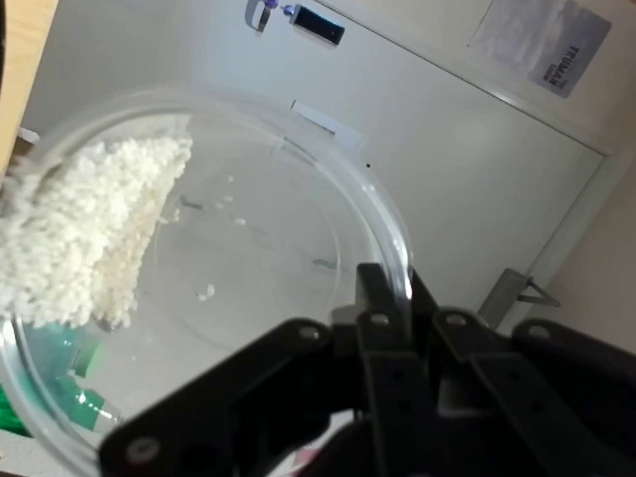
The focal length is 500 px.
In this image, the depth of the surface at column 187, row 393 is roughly 9.7cm.
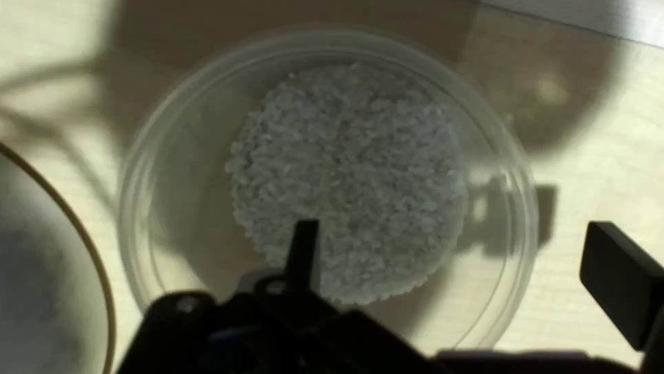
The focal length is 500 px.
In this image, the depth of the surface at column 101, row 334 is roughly 24.4cm.
